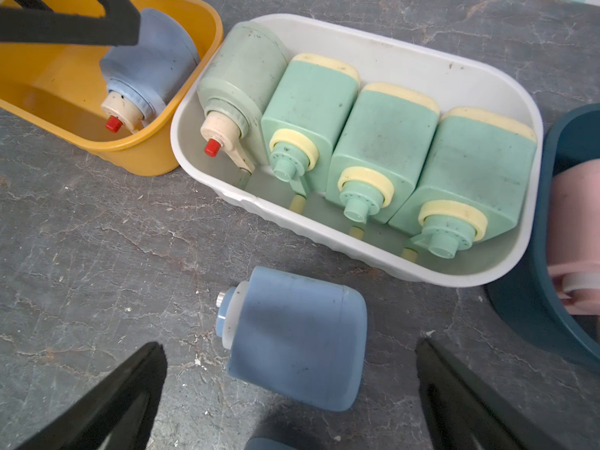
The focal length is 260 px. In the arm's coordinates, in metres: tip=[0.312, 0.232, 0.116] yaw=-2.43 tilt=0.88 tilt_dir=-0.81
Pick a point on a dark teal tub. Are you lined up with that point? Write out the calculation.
Dark teal tub: at (580, 118)
Where the gripper would land, going straight down: (292, 356)
Offset right in the picture ≈ 0.202 m
Offset up in the picture ≈ 0.140 m
Picture right, in the arm's axes = (cos(yaw), sin(yaw)) = (cos(-2.43), sin(-2.43)) = (-0.757, -0.653)
Picture up, in the arm's axes = (-sin(yaw), cos(yaw)) = (0.653, -0.757)
Move = offset right * picture right + offset up * picture up = 0.202 * (-0.757, -0.653) + 0.140 * (0.653, -0.757) = (-0.061, -0.238) m
New position = tip + move = (0.312, 0.232) + (-0.061, -0.238) = (0.251, -0.006) m
Distance to move = sqrt((-0.061)^2 + (-0.238)^2) = 0.246 m
Lined up (within 0.02 m)? 0.246 >= 0.02, so no
